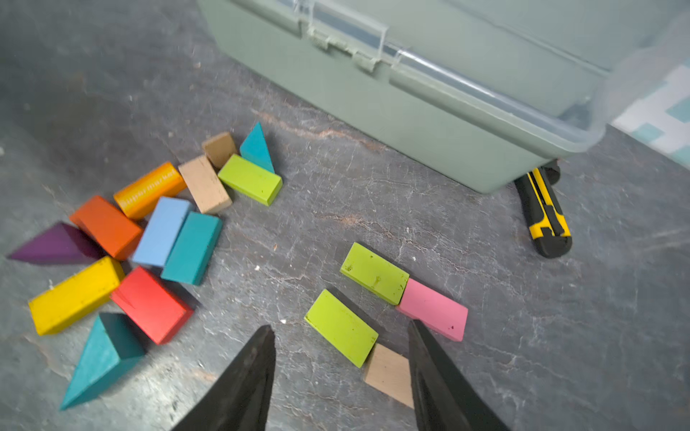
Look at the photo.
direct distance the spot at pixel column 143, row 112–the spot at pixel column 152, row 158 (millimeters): 68
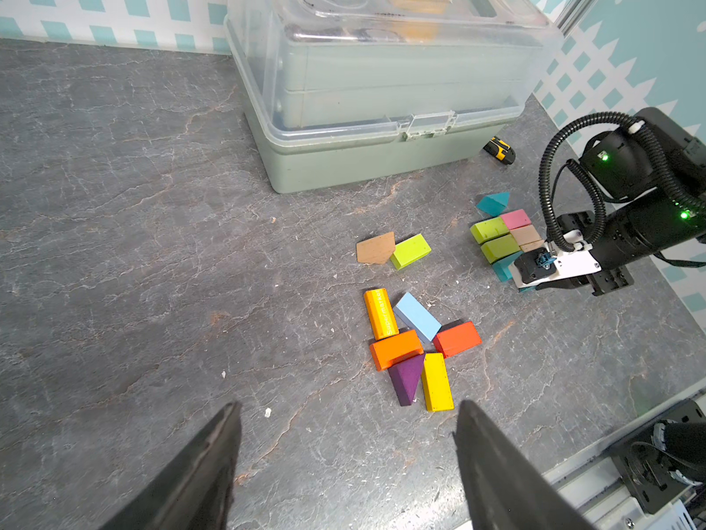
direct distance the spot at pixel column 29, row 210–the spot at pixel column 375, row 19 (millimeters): 424
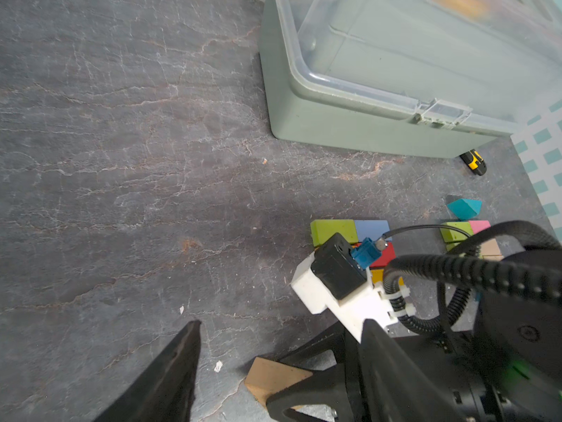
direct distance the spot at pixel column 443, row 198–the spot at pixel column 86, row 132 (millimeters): 549
